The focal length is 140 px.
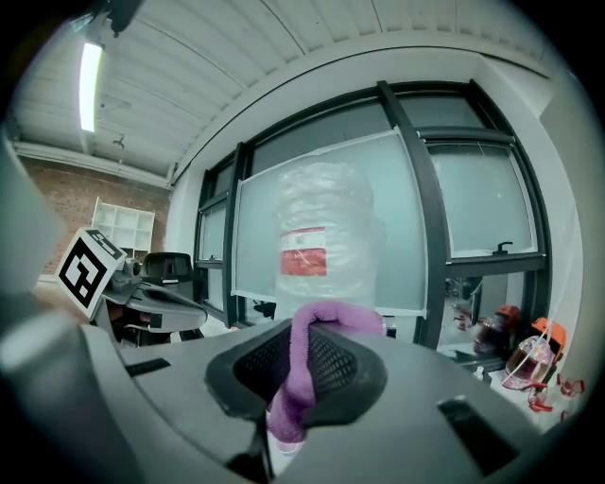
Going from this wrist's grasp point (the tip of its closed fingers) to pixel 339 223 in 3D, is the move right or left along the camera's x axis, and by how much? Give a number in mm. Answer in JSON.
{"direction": "right", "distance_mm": 78}

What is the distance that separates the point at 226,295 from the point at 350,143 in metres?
1.741

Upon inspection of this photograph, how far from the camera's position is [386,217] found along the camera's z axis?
766mm

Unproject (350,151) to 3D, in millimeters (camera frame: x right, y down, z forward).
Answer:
(347, -696, 902)

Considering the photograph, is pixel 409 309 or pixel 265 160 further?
pixel 265 160

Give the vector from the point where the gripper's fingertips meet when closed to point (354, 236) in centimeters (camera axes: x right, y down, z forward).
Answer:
(10.8, -7.3, 16.0)

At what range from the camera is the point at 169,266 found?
0.624m

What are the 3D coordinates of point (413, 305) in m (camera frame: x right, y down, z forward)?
(0.619, 0.329, 0.648)

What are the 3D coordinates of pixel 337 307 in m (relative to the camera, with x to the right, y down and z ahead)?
(0.026, 0.045, 0.099)

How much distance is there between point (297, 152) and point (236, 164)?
2.502 ft

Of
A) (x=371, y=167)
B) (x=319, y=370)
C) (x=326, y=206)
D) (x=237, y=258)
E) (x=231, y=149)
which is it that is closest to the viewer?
(x=319, y=370)

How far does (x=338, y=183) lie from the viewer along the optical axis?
0.873ft

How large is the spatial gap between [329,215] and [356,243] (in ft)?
0.250

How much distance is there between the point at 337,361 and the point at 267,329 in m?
0.052

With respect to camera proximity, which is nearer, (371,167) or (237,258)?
(371,167)

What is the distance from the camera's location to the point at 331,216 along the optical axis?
0.268 m

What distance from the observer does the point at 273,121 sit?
4.066ft

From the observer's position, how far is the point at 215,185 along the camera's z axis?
77.14 inches

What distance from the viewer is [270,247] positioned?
1.182 metres

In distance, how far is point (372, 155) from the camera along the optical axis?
819 mm

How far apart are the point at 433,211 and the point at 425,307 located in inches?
20.10

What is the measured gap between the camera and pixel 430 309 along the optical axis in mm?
540

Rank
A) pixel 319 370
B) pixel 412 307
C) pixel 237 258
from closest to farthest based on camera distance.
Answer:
pixel 319 370 → pixel 412 307 → pixel 237 258

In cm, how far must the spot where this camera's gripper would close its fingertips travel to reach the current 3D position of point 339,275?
17.2

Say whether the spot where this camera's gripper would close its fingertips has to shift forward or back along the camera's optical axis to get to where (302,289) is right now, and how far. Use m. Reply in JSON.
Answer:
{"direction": "forward", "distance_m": 0.172}

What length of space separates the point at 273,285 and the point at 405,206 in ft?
3.565

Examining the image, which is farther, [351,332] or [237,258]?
[237,258]
